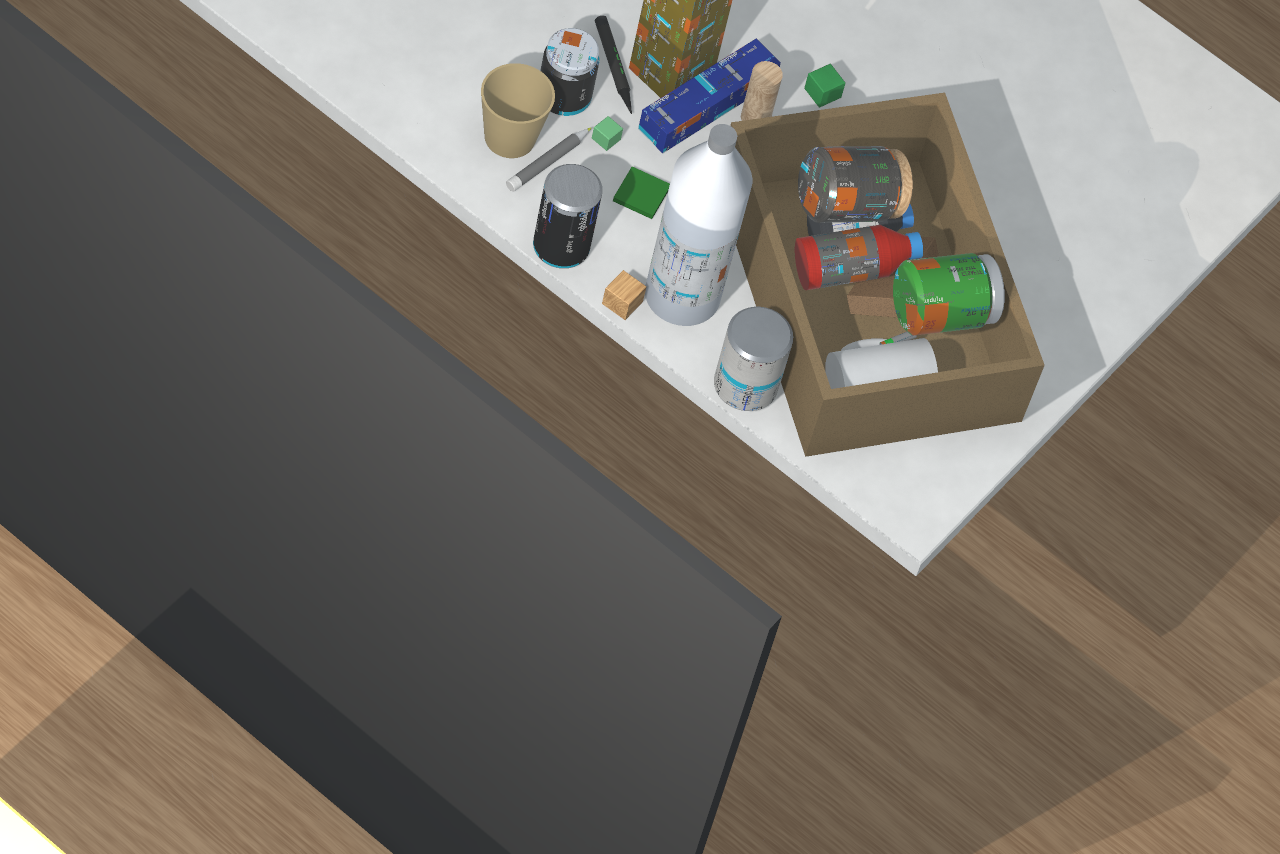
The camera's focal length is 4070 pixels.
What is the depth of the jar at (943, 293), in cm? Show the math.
Actual size ≈ 12.3 cm
Edge pixels: (894, 299), (1003, 287)
Size in pixels = sqrt((1003 - 894)^2 + (299 - 287)^2) = 110 px
Distance = focal length * actual size / size in pixels = 4070 * 12.3 / 110 = 455.1 cm
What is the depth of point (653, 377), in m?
5.455
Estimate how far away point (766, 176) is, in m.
4.748
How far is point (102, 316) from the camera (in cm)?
461.1
